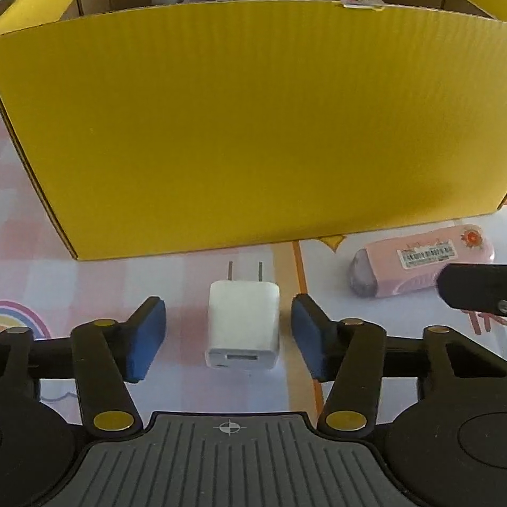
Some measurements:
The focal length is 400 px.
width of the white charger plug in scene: 25mm
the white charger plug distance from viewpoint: 142mm
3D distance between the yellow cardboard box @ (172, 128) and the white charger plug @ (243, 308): 68mm
